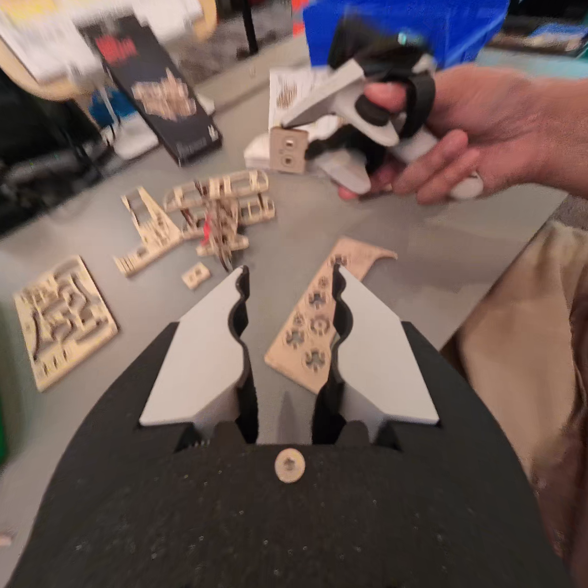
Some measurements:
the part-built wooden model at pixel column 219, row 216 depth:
28.5cm
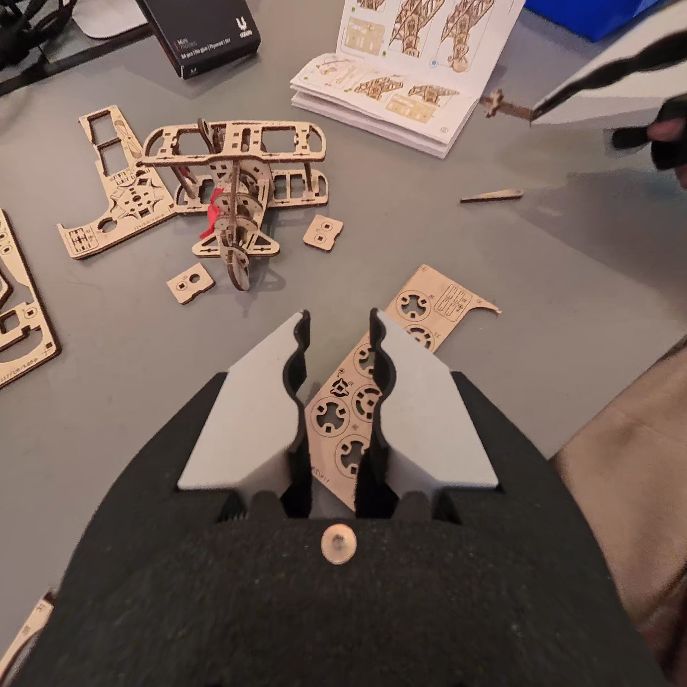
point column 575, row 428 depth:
18.0cm
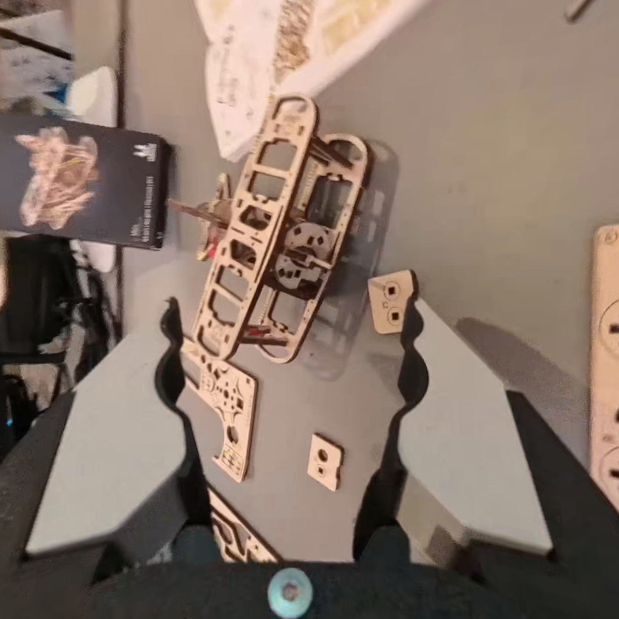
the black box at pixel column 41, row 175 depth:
30.8cm
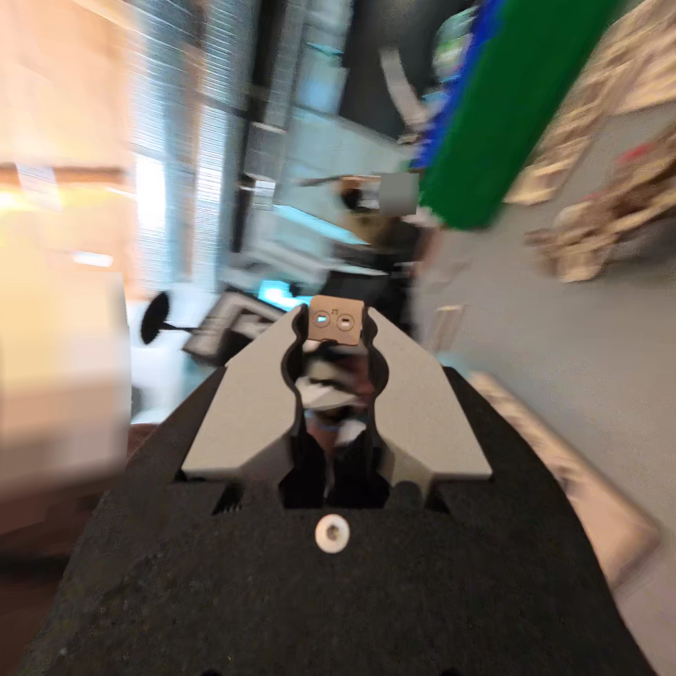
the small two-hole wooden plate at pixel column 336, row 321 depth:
14.3cm
